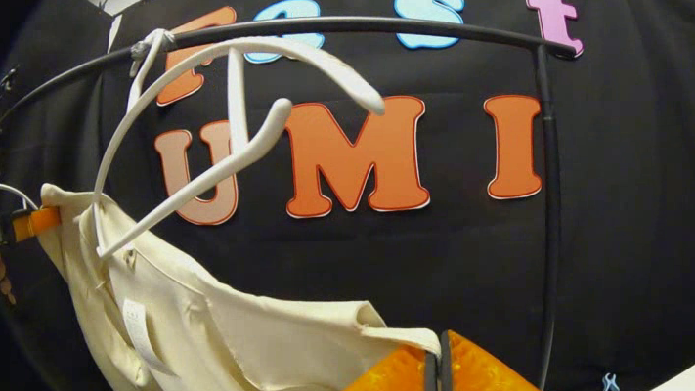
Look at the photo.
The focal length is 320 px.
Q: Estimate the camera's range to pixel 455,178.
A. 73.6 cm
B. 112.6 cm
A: A. 73.6 cm
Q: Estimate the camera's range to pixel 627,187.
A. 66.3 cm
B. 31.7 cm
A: A. 66.3 cm
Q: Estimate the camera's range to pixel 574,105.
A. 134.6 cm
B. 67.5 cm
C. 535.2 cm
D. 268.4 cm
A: B. 67.5 cm
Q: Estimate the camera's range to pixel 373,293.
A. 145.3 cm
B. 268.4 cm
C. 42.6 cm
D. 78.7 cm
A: D. 78.7 cm
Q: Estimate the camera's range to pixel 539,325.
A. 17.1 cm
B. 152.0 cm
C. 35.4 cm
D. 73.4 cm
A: D. 73.4 cm
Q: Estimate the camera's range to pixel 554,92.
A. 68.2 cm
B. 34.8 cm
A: A. 68.2 cm
